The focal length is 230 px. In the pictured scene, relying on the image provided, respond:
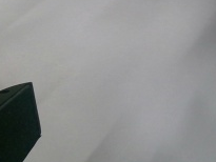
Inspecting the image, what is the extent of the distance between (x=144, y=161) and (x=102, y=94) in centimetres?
5.3

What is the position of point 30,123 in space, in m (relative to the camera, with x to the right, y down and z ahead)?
(-0.027, 0.015, 0.081)

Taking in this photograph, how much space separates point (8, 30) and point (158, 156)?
0.534 ft

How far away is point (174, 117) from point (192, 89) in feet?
0.082

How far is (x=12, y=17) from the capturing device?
0.710 feet

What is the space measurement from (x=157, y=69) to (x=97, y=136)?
64 mm

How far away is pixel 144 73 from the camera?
0.533 feet

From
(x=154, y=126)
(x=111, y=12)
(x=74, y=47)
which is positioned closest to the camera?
(x=154, y=126)

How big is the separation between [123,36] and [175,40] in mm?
41

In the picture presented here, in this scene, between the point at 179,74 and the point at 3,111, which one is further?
the point at 179,74

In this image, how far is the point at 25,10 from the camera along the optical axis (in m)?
0.221

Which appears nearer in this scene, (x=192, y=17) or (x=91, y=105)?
(x=91, y=105)

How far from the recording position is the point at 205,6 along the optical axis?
19.8 cm

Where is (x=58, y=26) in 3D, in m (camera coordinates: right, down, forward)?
(-0.041, -0.045, 0.202)

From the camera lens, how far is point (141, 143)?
0.132 m

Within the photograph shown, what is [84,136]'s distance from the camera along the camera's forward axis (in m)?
0.139

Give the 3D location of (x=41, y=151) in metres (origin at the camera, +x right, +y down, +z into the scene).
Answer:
(-0.039, 0.042, 0.136)

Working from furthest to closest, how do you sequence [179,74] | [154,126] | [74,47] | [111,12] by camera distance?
[111,12] > [74,47] > [179,74] > [154,126]

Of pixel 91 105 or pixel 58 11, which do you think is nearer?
pixel 91 105

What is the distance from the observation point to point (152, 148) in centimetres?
12.9

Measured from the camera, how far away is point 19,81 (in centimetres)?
17.1

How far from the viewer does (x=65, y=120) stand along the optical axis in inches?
5.79

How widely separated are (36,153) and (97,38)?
3.88 inches
